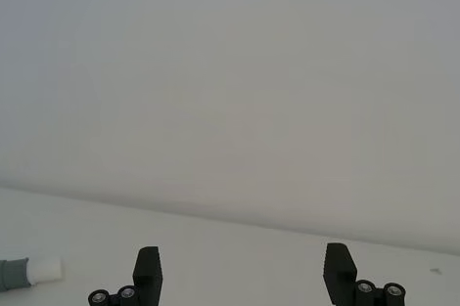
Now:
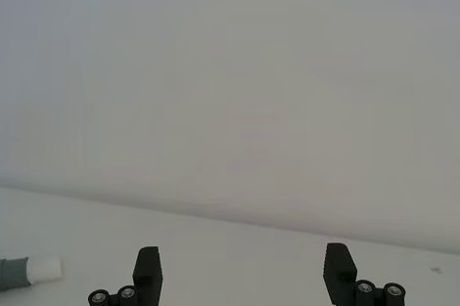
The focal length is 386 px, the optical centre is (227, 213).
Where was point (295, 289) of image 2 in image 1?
[294, 290]
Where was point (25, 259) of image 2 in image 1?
[26, 260]
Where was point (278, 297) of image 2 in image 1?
[277, 298]
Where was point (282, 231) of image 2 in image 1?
[281, 231]
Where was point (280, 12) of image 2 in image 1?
[279, 13]
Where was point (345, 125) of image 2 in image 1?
[344, 126]
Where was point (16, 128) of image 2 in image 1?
[16, 129]
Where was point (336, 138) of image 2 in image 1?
[335, 138]
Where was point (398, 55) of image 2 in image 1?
[397, 55]
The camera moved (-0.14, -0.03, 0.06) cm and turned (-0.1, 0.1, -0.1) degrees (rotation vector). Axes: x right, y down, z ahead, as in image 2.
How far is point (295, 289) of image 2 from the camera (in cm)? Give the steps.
In image 1: (294, 290)
Lens distortion: small
Without the rotation = (294, 290) rotated by (0.1, -0.1, 0.1) degrees = (293, 289)
Shift in x = 293 - 295 = -2 px, too small to triangulate
Estimated depth: about 35.6 cm
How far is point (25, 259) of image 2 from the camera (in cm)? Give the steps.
In image 1: (26, 260)
Lens distortion: small
Without the rotation = (26, 260) rotated by (0.1, -0.1, 0.1) degrees = (25, 259)
Shift in x = 25 - 25 = 0 px, too small to triangulate
Estimated depth: about 33.5 cm
